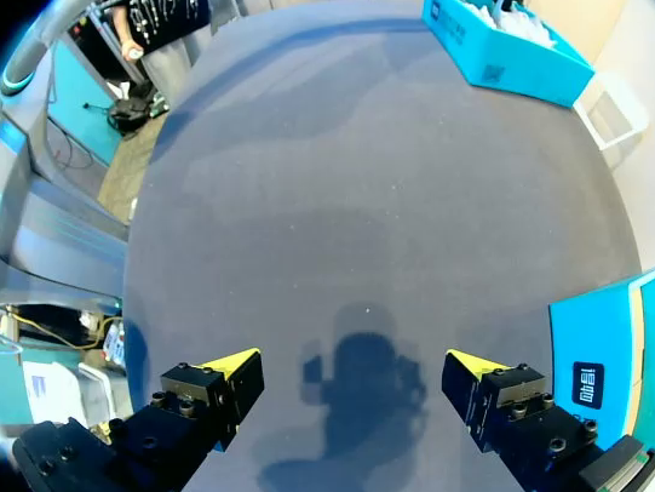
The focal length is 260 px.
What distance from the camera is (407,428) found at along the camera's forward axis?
22.2 cm

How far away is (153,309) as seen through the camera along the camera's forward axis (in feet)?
1.014

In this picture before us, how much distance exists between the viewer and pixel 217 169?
363 millimetres

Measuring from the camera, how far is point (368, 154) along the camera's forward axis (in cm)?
33.1

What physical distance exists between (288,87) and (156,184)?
0.969 feet

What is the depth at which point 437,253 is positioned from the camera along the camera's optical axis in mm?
278

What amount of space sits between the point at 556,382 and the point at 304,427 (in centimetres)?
33.4

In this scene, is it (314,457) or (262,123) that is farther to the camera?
(262,123)

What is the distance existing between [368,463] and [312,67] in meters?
0.646

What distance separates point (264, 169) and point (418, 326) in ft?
0.949

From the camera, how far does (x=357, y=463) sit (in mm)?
215

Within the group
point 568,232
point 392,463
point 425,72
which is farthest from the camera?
point 425,72

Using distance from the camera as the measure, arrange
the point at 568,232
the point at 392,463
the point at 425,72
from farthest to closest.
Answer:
the point at 425,72 > the point at 568,232 > the point at 392,463

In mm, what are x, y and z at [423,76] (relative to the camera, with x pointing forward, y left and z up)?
(375, -167, 320)

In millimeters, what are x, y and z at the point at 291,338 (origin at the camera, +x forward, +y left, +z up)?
(273, 43, -104)

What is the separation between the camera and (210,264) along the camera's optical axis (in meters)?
0.315

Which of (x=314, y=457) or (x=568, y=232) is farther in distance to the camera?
(x=568, y=232)

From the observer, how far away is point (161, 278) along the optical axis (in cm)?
32.2

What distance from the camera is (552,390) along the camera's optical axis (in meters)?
0.195

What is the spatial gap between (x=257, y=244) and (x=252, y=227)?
2.5 cm

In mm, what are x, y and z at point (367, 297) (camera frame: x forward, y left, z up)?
(275, -44, -57)

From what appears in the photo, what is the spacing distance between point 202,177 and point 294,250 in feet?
0.679

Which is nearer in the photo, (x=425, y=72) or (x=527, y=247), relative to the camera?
(x=527, y=247)
